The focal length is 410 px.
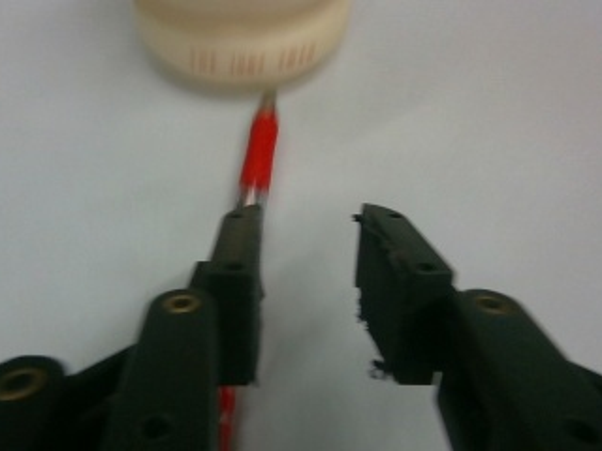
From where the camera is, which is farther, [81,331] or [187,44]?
[187,44]

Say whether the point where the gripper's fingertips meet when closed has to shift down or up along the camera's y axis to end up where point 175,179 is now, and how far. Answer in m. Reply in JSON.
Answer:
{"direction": "up", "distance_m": 0.026}

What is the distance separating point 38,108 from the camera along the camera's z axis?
0.172m

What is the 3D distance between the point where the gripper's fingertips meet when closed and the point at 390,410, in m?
0.054

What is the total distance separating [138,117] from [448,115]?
13.7cm

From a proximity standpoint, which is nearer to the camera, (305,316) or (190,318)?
(190,318)

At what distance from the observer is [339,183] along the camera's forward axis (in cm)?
16.3

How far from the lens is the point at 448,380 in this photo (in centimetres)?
7.5

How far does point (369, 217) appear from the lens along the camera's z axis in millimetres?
99

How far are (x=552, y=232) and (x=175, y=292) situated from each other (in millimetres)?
145

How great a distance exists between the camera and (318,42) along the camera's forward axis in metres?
0.175

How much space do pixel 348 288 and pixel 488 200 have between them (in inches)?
2.71

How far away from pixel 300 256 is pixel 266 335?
3.0cm

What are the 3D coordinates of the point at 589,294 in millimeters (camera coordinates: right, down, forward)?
(99, 24, 147)

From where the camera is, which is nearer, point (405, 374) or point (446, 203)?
point (405, 374)

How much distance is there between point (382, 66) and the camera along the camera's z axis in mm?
200

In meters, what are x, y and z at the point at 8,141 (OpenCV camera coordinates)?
(-0.122, -0.035, 0.161)

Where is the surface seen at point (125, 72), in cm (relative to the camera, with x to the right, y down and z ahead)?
(-8.3, -7.2, 18.7)

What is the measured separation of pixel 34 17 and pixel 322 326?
0.704 feet

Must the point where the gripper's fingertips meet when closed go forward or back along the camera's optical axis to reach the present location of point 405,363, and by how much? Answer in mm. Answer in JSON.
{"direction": "back", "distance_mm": 32}

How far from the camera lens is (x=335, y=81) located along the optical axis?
193 mm

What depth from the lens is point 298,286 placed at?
0.458 ft

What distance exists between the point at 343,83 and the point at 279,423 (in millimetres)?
147

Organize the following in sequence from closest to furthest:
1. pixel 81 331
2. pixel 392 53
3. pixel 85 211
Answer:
pixel 81 331 < pixel 85 211 < pixel 392 53

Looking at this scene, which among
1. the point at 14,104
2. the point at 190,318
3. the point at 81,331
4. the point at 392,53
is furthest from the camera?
the point at 392,53

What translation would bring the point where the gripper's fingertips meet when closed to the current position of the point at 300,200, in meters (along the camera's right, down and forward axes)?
(-0.002, -0.017, 0.044)

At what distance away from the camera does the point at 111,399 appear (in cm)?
6.3
